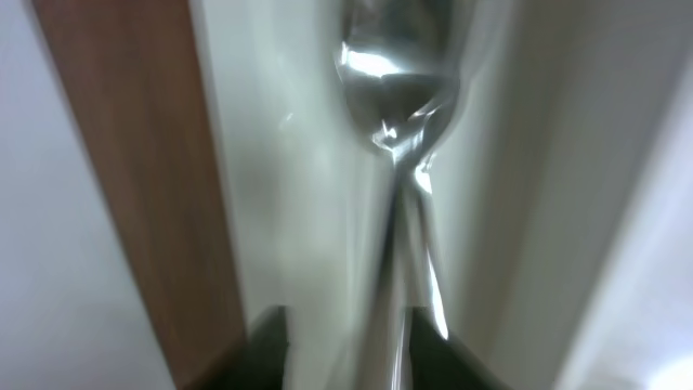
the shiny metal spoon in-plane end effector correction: right 0.7 inches; up 2.5 inches
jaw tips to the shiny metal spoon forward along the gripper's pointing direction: 2.2 inches
